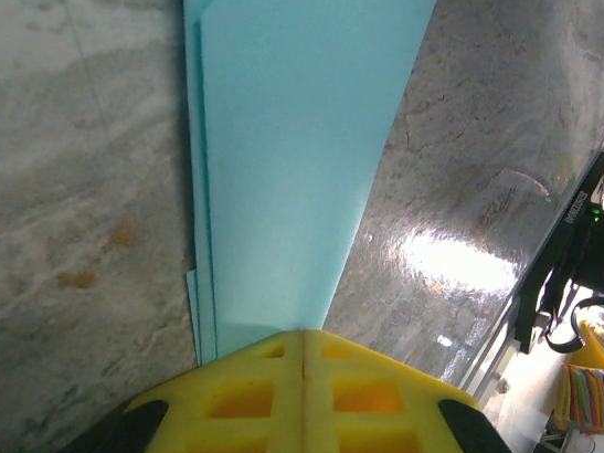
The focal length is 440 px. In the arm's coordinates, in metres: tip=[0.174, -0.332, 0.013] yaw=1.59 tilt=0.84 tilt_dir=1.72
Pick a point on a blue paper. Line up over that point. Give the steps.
Blue paper: at (304, 42)
Spot straight below the gripper: (291, 350)
Offset right in the image ≈ 0.000 m
Offset up in the image ≈ 0.064 m
Image right, in the arm's axes = (cos(yaw), sin(yaw)) = (cos(1.59), sin(1.59)) = (-0.019, 1.000)
Image up, in the arm's axes = (-sin(yaw), cos(yaw)) = (-1.000, -0.019)
Move = offset right × image right + offset up × image up = 0.000 × (-0.019, 1.000) + 0.064 × (-1.000, -0.019) = (-0.064, -0.001) m
New position = tip + move = (0.174, -0.332) + (-0.064, -0.001) = (0.110, -0.333) m
Length of the move = √((-0.064)² + (-0.001)²) = 0.064 m
Lined up already (within 0.02 m)? 0.064 ≥ 0.02, so no
